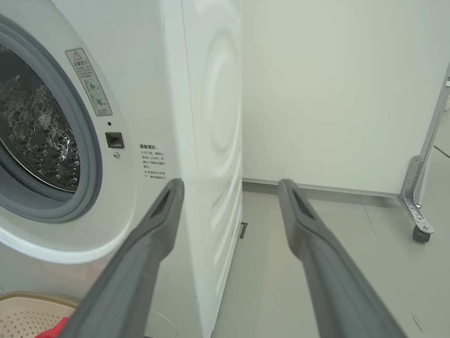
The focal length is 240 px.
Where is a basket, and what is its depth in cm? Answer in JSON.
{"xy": [21, 313], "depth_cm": 50.5}
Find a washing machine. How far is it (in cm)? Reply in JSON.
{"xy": [74, 82], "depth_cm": 29.8}
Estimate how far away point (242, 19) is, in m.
0.76
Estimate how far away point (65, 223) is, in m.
0.43
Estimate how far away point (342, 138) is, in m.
0.84
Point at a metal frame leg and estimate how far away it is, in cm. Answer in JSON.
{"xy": [423, 230], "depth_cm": 73.9}
